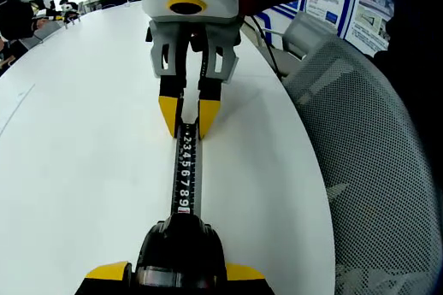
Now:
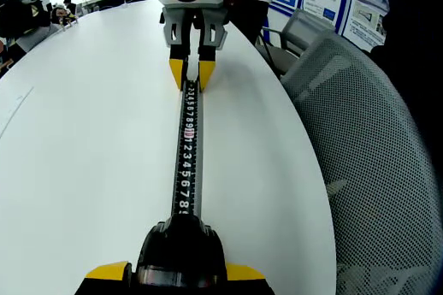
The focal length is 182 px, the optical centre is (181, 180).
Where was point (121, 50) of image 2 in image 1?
[124, 49]
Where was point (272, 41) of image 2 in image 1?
[274, 43]
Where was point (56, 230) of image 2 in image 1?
[56, 228]
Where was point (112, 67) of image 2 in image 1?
[114, 66]
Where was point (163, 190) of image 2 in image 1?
[161, 190]
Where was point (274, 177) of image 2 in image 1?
[274, 179]
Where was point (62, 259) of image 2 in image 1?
[62, 257]
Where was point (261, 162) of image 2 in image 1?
[261, 164]
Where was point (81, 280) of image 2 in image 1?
[81, 280]
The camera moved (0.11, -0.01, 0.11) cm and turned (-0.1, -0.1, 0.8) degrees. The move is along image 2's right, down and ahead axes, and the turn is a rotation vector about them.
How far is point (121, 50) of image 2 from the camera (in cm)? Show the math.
Same point in image 1: (124, 49)
Lens distortion: too large to triangulate
Estimated depth ≈ 34.8 cm
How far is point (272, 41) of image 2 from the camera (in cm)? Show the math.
Same point in image 1: (274, 43)
Lens distortion: too large to triangulate
Estimated depth ≈ 195.4 cm
